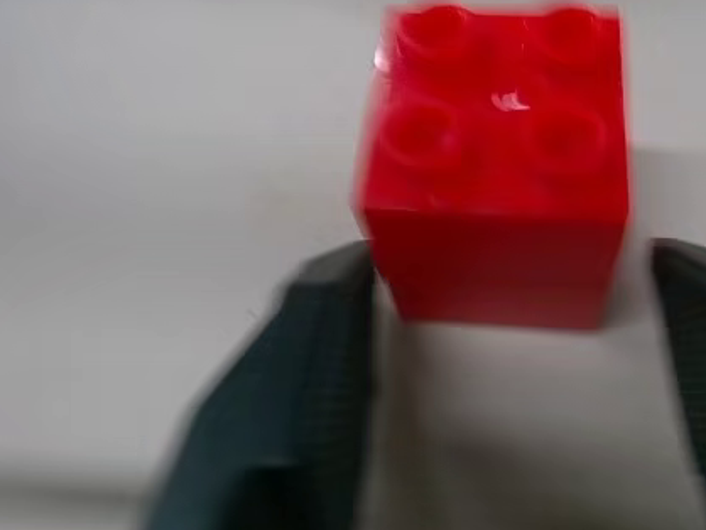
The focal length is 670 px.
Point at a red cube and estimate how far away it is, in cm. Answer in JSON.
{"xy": [492, 183], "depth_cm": 7.9}
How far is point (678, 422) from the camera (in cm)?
9.1
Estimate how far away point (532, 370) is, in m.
0.098
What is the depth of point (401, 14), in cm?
8.9
